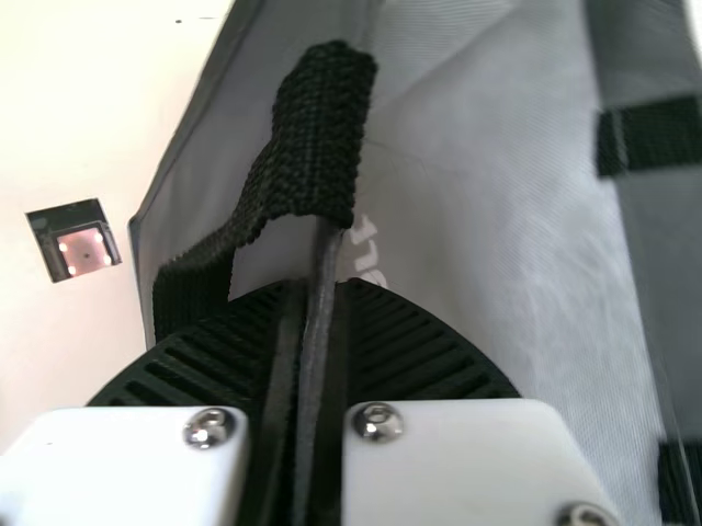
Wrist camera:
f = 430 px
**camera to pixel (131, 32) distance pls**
It's roughly 18.5 inches from the lens.

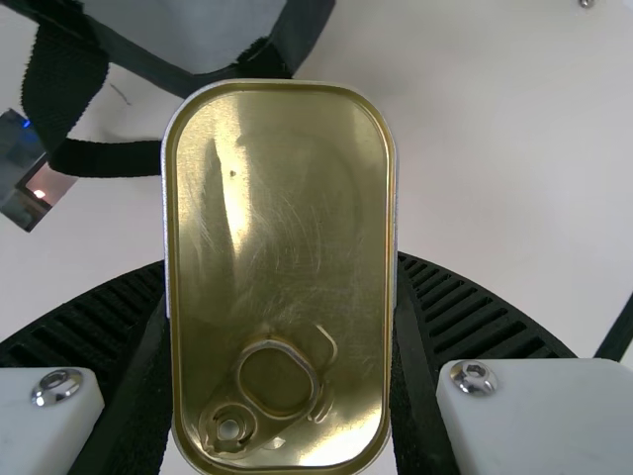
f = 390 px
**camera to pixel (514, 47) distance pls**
It's roughly 12.4 inches from the lens.

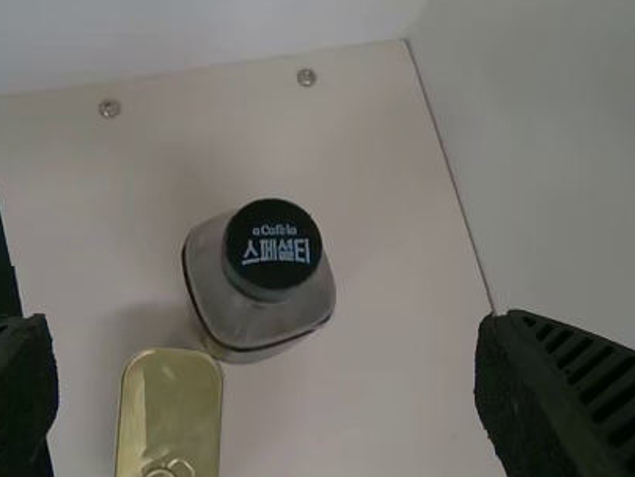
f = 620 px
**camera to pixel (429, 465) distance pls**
It's roughly 15.4 inches from the lens.

